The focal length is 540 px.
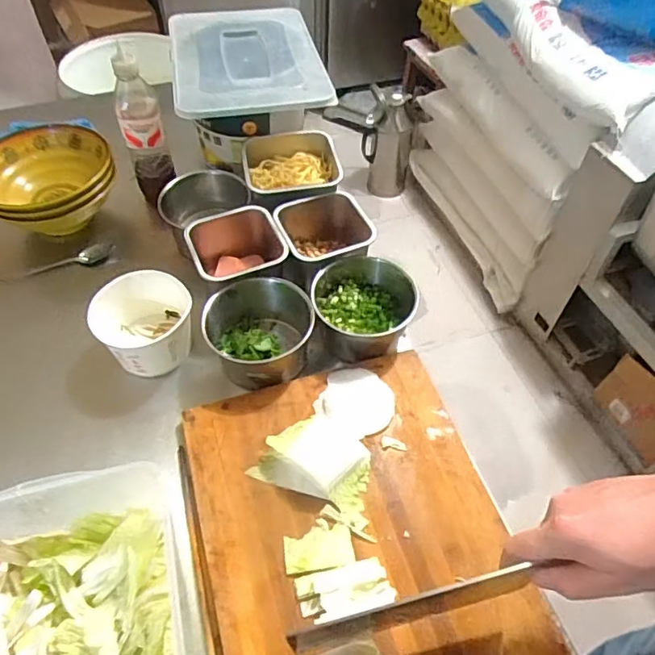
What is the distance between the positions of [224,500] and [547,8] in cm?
153.3

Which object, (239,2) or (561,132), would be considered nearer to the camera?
(561,132)

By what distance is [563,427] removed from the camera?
1.600 m

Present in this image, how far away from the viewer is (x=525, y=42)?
59.45 inches

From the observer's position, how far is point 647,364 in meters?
1.314

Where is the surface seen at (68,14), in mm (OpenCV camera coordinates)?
(-945, -1146, 1959)

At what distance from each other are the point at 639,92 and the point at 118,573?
1.425 metres

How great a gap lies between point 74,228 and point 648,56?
1385 millimetres

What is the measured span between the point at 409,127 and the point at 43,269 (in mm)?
1584

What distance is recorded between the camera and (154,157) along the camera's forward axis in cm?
81.2

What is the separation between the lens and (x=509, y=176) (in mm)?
1667

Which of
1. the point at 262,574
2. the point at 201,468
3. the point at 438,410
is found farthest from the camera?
the point at 438,410

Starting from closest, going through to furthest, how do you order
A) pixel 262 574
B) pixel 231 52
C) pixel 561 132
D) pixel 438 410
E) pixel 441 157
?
1. pixel 262 574
2. pixel 438 410
3. pixel 231 52
4. pixel 561 132
5. pixel 441 157

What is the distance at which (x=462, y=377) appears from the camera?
1681 mm

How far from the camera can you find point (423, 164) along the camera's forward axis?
84.37 inches

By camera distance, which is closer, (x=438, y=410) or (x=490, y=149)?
(x=438, y=410)

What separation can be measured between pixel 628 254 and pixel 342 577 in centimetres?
126.3

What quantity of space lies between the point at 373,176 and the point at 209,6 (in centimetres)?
110.2

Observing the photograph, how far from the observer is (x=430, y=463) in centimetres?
59.9

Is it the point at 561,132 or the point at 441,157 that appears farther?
the point at 441,157

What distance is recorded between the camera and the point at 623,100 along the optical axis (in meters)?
1.259

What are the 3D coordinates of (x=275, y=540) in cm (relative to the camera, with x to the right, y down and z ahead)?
(-5.3, 21.7, 54.7)

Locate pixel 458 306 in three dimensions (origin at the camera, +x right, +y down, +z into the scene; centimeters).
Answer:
(45.2, -7.1, 184.9)
